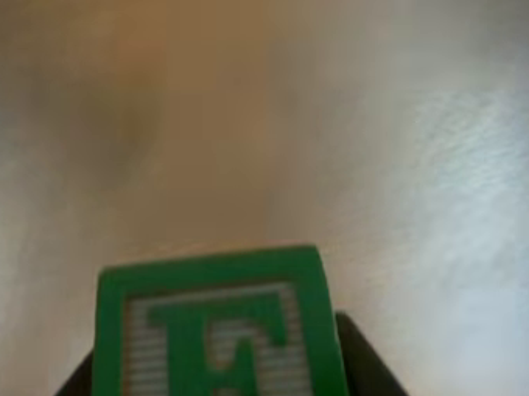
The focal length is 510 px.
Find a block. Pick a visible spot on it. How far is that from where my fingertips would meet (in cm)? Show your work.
Where the fingertips would meet: pixel (211, 350), depth ≈ 9.5 cm
Block: pixel (218, 365), depth ≈ 6.6 cm
Ahead = object depth − fingertip depth = 6.6 − 9.5 = -2.9 cm
Right of the fingertips ≈ 0.1 cm
Down from the fingertips ≈ -0.8 cm
Total distance = √(ahead² + right² + down²) = √((-2.9)² + 0.1² + (-0.8)²) = 3.0 cm
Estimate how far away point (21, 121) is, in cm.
11.2
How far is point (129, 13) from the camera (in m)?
0.101
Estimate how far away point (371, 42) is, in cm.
11.1
